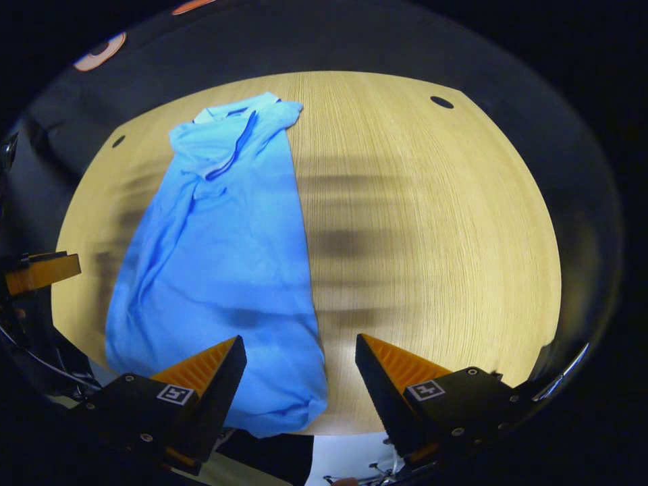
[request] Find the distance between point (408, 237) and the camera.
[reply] 0.221 m.
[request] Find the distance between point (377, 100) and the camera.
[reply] 0.320 m.
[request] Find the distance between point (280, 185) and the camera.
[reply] 0.243 m.
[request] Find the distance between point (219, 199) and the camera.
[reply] 0.236 m.
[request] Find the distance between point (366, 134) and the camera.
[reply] 0.278 m.
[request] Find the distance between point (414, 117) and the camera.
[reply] 0.301 m.
